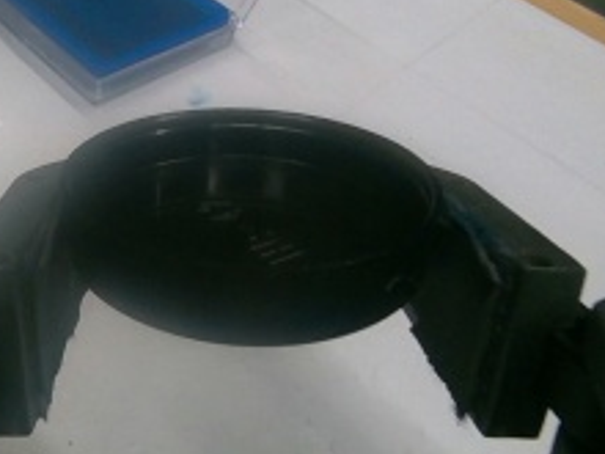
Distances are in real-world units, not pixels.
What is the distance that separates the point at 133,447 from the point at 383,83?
0.711ft

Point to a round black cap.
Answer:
(246, 224)

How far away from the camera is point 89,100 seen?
9.14 inches

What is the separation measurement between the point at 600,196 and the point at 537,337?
0.253 m

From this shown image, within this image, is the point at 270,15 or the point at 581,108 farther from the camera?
the point at 581,108

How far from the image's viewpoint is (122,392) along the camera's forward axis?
0.167m

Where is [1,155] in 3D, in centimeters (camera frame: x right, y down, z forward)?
(-10.9, -2.6, 20.2)

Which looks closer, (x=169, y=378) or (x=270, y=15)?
(x=169, y=378)

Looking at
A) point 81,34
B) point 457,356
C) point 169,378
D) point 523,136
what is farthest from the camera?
point 523,136

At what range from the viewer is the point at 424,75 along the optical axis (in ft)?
1.070

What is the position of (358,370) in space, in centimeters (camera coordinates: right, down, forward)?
(1.7, 4.5, 20.0)

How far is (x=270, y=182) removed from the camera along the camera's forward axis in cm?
9.1

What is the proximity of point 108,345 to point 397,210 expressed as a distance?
118mm

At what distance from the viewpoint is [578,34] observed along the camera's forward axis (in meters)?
0.412

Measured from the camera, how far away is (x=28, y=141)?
0.686ft

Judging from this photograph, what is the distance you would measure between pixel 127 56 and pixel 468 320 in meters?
0.198

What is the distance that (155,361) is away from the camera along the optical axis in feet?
0.579

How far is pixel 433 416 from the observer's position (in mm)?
199
